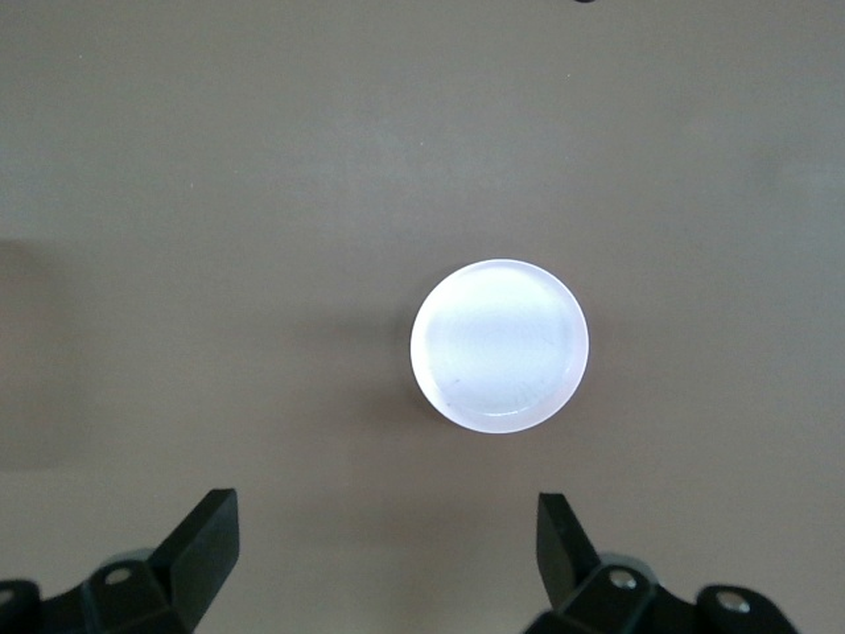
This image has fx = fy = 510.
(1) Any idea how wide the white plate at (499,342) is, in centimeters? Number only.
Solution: 18.4
